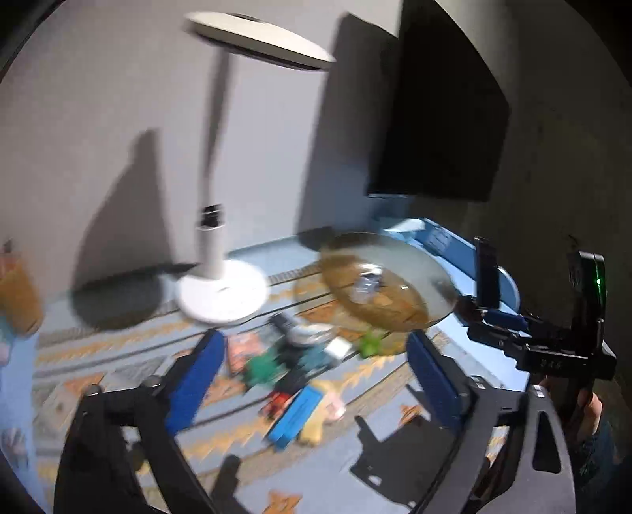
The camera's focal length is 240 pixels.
Pixel (229, 462) to the patterned mat located at (119, 348), how far?
8.7 inches
Looking at this photo, what's the depth of the patterned mat located at (119, 348)?
9.8 inches
How far do you reckon pixel (364, 264) is from pixel (370, 239)?
2.3 inches
From the camera's viewpoint, is pixel (211, 265) closer in than pixel (229, 462)? (yes/no)
no
whether pixel (370, 239) is farther from the viewer than pixel (290, 148)
(yes/no)
yes
How far apart are pixel (290, 148) and pixel (403, 149) in real space, point to point?
9.1 inches
Straight-line distance, pixel (444, 321) to pixel (211, 265)?
17.5 inches
From the camera's point of view, is pixel (403, 149) more than 30 inches away? (yes/no)
no
